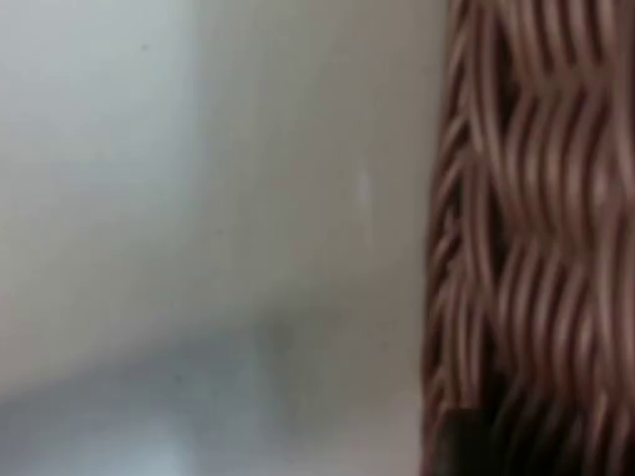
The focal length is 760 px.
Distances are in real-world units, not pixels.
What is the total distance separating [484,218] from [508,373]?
0.03m

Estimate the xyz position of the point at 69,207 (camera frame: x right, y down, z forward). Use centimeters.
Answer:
(-3.6, -0.4, 11.0)

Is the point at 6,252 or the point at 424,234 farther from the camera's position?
the point at 424,234

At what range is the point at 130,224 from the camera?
0.12 metres

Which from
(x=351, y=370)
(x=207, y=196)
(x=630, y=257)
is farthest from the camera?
(x=351, y=370)

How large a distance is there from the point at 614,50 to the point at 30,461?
9.9cm

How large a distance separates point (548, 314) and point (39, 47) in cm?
7.9

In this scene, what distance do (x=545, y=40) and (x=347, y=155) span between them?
38 millimetres

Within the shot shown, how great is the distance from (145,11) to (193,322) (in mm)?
48

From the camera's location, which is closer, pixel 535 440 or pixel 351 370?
pixel 535 440

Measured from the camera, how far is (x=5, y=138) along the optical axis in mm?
104

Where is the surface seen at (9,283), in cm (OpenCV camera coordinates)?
(-4.4, 0.6, 10.7)

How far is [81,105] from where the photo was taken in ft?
0.36

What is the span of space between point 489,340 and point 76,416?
0.07 m

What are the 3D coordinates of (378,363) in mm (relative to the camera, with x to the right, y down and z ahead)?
(12, 24, 144)

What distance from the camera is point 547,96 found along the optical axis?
111 mm

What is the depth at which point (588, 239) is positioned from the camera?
10.2 cm

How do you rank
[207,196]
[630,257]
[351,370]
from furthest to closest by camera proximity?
1. [351,370]
2. [207,196]
3. [630,257]

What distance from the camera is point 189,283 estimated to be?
0.12 metres

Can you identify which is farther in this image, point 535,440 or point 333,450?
point 333,450

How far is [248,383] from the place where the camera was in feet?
0.43

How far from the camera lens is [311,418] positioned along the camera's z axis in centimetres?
13.8

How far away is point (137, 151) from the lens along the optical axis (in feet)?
0.37
